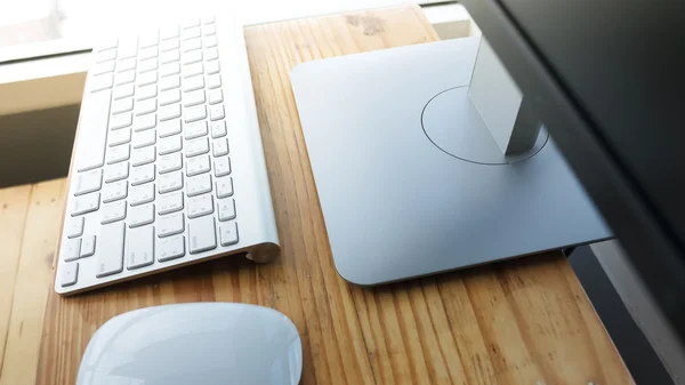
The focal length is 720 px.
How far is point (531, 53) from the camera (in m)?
0.365
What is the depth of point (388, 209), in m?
0.473
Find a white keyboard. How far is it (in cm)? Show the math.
Location: (164, 159)
Edges: (130, 278), (210, 17)
Size in the image = √((210 − 130)² + (278 − 17)²) = 273 px
Actual size ≈ 18.5 cm
Distance from the camera = focal length × actual size / size in the image = 720 × 18.5 / 273 = 48.8 cm
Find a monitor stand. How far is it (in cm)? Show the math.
Location: (433, 163)
Edges: (296, 99), (604, 239)
Size in the image = √((604 − 296)² + (239 − 99)²) = 338 px
Actual size ≈ 23.1 cm
Distance from the camera = focal length × actual size / size in the image = 720 × 23.1 / 338 = 49.2 cm
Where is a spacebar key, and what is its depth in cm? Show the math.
Location: (93, 130)
Edges: (85, 170), (101, 91)
Size in the image = √((101 − 85)² + (170 − 91)²) = 81 px
Actual size ≈ 5.8 cm
Distance from the camera = focal length × actual size / size in the image = 720 × 5.8 / 81 = 51.6 cm
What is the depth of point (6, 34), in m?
0.699
